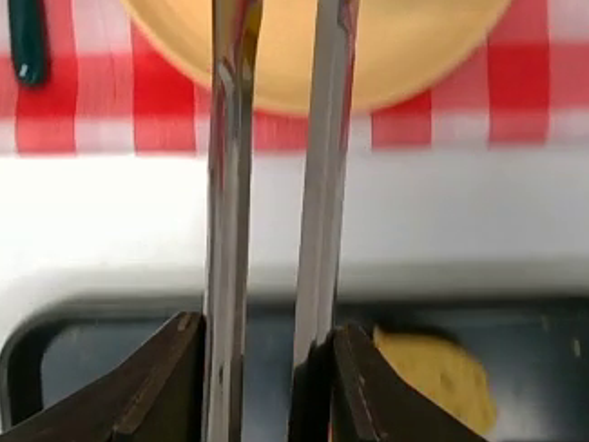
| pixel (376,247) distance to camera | 36 centimeters |
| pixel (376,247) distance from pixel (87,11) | 18 centimeters |
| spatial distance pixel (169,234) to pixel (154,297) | 3 centimeters |
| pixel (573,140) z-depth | 35 centimeters |
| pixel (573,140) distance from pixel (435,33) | 9 centimeters |
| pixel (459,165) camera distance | 36 centimeters |
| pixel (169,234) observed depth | 36 centimeters |
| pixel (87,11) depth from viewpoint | 34 centimeters |
